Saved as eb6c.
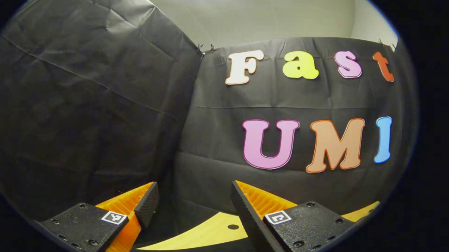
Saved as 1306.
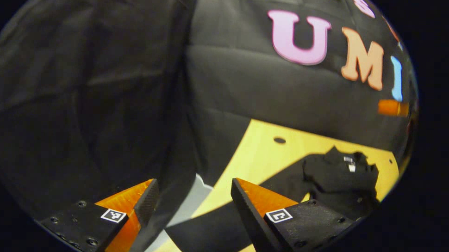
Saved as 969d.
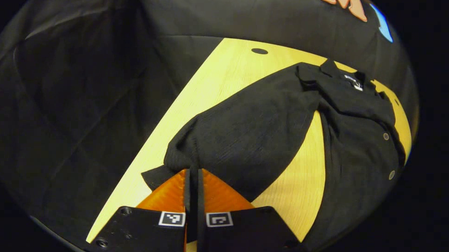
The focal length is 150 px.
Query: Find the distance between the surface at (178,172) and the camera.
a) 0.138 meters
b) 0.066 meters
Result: a)
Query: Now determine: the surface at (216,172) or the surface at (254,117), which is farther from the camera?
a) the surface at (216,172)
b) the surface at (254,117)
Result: b)
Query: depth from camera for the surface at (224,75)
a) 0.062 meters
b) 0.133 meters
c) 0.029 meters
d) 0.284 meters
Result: d)
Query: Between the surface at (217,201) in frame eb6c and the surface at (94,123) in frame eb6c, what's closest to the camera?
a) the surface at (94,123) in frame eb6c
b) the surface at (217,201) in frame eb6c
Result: a)
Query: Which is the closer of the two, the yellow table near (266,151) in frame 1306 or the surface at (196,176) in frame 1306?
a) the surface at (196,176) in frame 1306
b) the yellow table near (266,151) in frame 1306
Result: b)
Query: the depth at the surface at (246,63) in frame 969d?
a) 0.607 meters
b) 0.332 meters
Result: b)
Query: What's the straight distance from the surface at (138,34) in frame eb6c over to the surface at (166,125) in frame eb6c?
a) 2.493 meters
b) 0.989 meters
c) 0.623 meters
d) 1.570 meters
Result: c)
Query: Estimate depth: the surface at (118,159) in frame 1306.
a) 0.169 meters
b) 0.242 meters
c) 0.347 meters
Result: c)
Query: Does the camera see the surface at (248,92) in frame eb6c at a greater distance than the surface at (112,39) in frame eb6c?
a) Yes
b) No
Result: a)
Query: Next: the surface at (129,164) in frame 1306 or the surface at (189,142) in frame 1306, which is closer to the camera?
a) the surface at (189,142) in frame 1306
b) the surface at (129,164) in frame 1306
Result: b)
